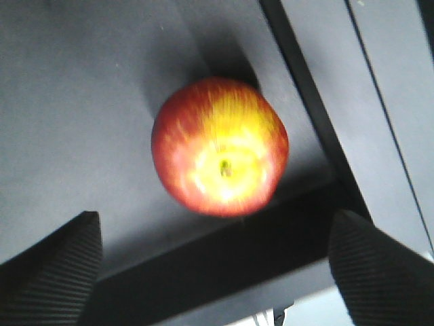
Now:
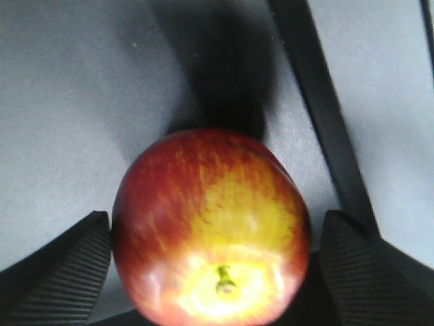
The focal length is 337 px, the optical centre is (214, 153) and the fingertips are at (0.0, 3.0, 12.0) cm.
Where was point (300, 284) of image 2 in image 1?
[277, 173]
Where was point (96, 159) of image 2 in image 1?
[133, 113]
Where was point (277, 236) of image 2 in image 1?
[259, 133]
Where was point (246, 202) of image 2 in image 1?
[238, 111]
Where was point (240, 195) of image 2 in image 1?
[234, 107]
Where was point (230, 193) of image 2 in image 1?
[228, 105]
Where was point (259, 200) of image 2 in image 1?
[247, 110]
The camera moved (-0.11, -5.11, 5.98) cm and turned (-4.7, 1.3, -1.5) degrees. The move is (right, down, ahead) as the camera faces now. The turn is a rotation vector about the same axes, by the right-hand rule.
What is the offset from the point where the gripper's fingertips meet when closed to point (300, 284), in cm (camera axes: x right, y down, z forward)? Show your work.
Same point in image 1: (277, 173)
Lens distortion: small
Without the rotation = (277, 173) rotated by (4.7, -1.3, 1.5) degrees = (269, 147)
Shift in y = 147 - 284 = -137 px
Pixels from centre = 147 - 153 = -6 px
Depth = (focal length × move down - pixels from centre × move ahead) / shift = (337 × (-5.11) - (-6) × 5.98) / (-137) = (-1722.07 - (-35.88)) / (-137) = -1686.19 / (-137) = 12.3 cm
Right of the camera = (x - centre x) × depth / focal length = (300 - 214) × 12.3 / 337 = 3.1 cm
Down from the camera = (y - centre y) × depth / focal length = (284 - 153) × 12.3 / 337 = 4.8 cm
From the fingertips = (right, down, depth) - fingertips = (3.1, 4.8, 12.3) - (0.0, 3.0, 12.0) = (3.1, 1.8, 0.3) cm
Between the fingers? maybe
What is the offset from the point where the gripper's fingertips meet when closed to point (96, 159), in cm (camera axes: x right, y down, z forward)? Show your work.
Same point in image 1: (133, 113)
Lens distortion: small
Without the rotation = (133, 113) rotated by (4.7, -1.3, 1.5) degrees = (125, 82)
Shift in y = 82 - 159 = -77 px
Pixels from centre = 82 - 153 = -71 px
Depth = (focal length × move down - pixels from centre × move ahead) / shift = (337 × (-5.11) - (-71) × 5.98) / (-77) = (-1722.07 - (-424.58)) / (-77) = -1297.49 / (-77) = 16.9 cm
Right of the camera = (x - centre x) × depth / focal length = (96 - 214) × 16.9 / 337 = -5.9 cm
Down from the camera = (y - centre y) × depth / focal length = (159 - 153) × 16.9 / 337 = 0.3 cm
From the fingertips = (right, down, depth) - fingertips = (-5.9, 0.3, 16.9) - (0.0, 3.0, 12.0) = (-5.9, -2.7, 4.9) cm
Between the fingers? no
